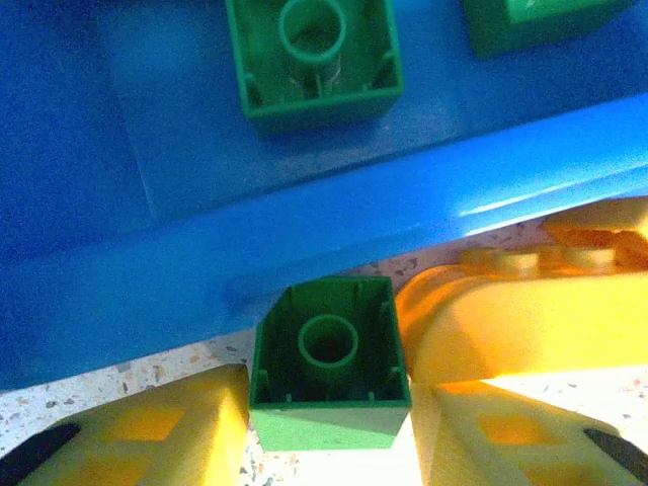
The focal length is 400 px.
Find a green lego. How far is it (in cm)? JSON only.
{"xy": [329, 389], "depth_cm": 9.1}
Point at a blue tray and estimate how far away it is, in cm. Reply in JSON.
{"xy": [102, 273], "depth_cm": 4.7}
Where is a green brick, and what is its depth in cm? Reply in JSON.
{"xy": [502, 25], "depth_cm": 8.4}
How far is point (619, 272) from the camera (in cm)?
7.5
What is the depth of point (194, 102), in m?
0.097
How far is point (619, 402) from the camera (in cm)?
10.9
